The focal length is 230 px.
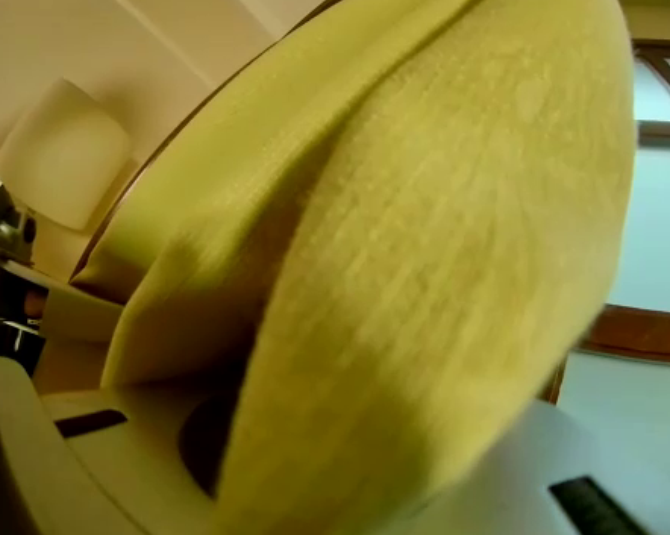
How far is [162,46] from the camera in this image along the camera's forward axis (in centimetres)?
64.5

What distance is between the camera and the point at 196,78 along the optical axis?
2.653 feet

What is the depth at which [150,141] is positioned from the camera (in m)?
0.74

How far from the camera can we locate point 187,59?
0.75 metres
